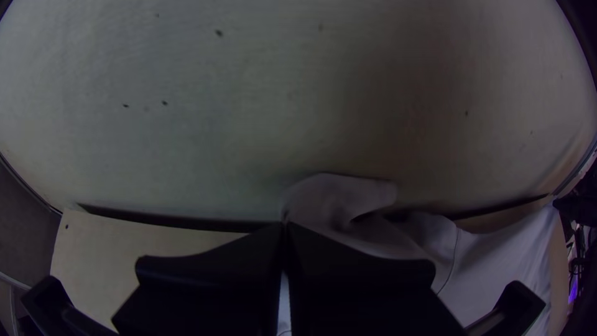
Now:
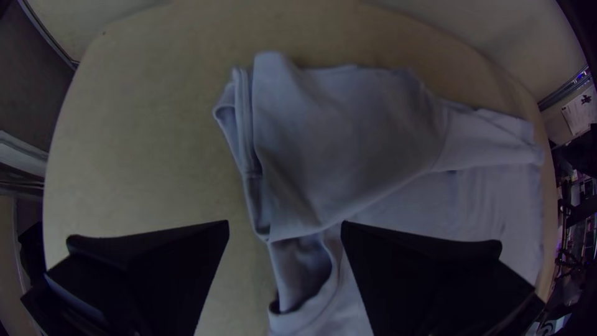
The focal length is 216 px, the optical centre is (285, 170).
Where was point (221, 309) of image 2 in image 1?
out of view
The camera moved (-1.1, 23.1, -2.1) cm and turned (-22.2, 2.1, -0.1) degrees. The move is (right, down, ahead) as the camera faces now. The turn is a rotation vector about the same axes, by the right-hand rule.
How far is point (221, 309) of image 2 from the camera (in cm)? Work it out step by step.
Match in image 1: out of view, so can't triangulate
Depth by eye ≈ 13.9 cm
